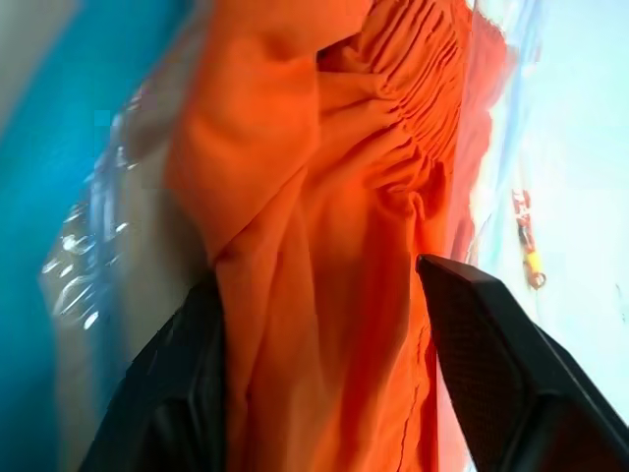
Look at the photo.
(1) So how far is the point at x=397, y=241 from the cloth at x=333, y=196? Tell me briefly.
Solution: 1.0 in or so.
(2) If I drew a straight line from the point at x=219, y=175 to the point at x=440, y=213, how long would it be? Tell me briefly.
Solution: Close to 3.5 in.
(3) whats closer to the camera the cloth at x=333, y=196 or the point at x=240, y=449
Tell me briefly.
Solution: The point at x=240, y=449, it seems.
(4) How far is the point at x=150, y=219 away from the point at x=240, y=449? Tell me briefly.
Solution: Somewhere around 1.9 in.
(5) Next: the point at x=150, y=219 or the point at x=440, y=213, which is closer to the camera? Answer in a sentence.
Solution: It's the point at x=150, y=219.
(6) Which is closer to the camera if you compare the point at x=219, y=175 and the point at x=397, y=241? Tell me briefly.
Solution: The point at x=219, y=175.
